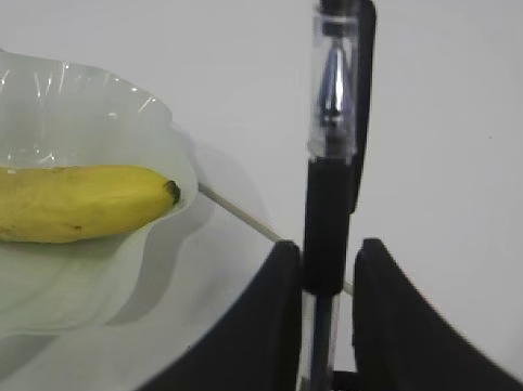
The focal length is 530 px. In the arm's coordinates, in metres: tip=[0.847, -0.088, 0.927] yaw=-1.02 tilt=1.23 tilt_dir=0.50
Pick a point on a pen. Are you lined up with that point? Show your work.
Pen: at (334, 99)
Going straight down, the gripper lands at: (325, 255)
Error right in the image ≈ -0.004 m
Error up in the image ≈ 0.008 m
Image right, in the arm's axes = (cos(yaw), sin(yaw)) = (cos(-1.02), sin(-1.02)) = (0.523, -0.852)
Image up, in the arm's axes = (-sin(yaw), cos(yaw)) = (0.852, 0.523)
Move = error right × image right + error up × image up = -0.004 × (0.523, -0.852) + 0.008 × (0.852, 0.523) = (0.005, 0.008) m
New position = tip + move = (0.847, -0.088) + (0.005, 0.008) = (0.852, -0.080) m
Distance to move = √(0.005² + 0.008²) = 0.009 m
Lined up (within 0.02 m)? 0.009 < 0.02, so yes
